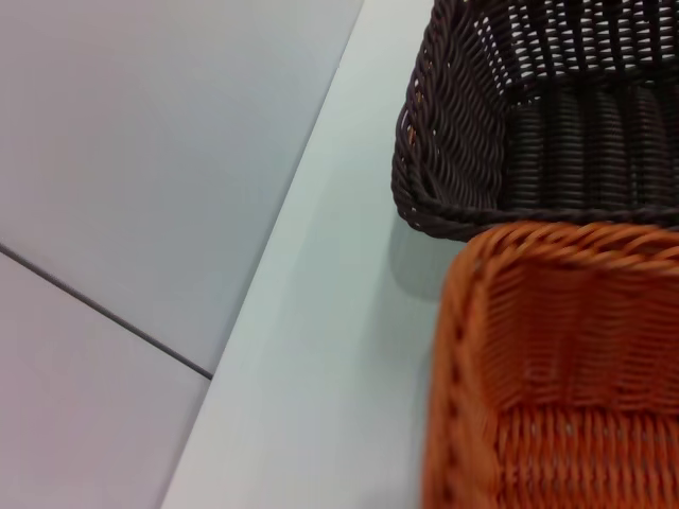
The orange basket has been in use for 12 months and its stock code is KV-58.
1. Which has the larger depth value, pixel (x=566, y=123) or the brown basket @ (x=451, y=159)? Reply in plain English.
pixel (x=566, y=123)
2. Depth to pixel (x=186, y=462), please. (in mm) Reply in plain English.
The depth is 446mm.
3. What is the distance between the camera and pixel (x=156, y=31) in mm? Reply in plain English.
Close to 395mm.
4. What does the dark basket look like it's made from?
It seems to be made of woven wicker or wicker-like plastic strands.
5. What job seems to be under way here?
No task is clearly under way, though the camera is close to two baskets that something might be put into or taken from.
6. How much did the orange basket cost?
I can't tell the price of the orange basket from the photo.
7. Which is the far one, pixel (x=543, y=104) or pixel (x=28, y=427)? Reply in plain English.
I'd go with pixel (x=543, y=104).
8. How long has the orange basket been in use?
It has been in use for 12 months.
